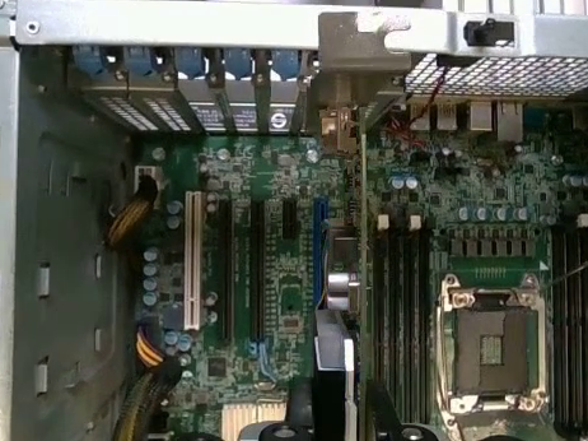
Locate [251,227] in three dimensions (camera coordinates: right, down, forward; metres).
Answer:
(-0.027, 0.004, 0.326)

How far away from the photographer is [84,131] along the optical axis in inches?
9.49

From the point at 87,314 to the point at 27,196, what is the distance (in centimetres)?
8.4

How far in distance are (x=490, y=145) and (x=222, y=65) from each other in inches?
8.09

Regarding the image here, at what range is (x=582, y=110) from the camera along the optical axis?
317mm

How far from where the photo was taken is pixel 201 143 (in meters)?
0.329

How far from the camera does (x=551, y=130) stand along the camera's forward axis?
34.1 centimetres

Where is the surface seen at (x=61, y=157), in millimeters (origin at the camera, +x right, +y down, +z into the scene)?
(-101, -27, 217)

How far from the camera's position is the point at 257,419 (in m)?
0.318

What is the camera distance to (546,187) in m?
0.341

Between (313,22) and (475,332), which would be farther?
(475,332)

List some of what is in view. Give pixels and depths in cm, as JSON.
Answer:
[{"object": "graphics card", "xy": [334, 384], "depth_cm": 12.2}]

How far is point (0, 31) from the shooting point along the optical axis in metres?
0.173

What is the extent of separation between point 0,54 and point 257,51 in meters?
0.097

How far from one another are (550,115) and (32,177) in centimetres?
31.5

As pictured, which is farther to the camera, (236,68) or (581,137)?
(581,137)

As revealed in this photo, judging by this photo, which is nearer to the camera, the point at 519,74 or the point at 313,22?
the point at 313,22

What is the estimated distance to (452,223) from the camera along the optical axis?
13.22 inches
